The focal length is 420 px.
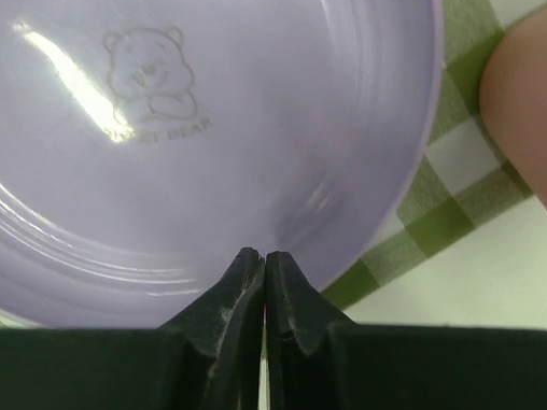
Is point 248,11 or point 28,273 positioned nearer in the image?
point 248,11

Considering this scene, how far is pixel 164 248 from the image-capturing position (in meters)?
0.18

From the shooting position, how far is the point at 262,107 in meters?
0.16

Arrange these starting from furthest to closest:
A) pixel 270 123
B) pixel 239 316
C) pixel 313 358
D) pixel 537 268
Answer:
pixel 537 268 → pixel 270 123 → pixel 239 316 → pixel 313 358

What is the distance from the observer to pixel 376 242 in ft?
0.61

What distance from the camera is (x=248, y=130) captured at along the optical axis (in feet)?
0.53

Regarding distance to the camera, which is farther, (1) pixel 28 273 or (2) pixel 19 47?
(1) pixel 28 273

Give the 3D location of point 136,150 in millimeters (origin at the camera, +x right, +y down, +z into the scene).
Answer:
(-52, -21, 161)

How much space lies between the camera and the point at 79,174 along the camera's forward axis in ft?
0.53

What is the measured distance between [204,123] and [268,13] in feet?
0.15

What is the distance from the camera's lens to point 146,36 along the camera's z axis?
14.6cm

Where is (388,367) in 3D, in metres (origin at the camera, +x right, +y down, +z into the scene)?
(0.009, 0.012, 0.032)

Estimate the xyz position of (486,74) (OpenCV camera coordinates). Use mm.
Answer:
(82, -50, 162)

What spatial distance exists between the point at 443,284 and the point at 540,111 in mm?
115

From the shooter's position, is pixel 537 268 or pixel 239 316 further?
pixel 537 268

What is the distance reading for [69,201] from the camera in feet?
0.54

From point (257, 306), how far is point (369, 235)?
78 mm

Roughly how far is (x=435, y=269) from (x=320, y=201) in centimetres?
7.5

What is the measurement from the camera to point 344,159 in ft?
0.55

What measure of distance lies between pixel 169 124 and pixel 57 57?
44 millimetres

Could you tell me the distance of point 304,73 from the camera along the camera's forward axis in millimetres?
156

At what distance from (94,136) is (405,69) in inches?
4.60

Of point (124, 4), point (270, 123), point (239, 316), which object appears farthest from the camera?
point (270, 123)
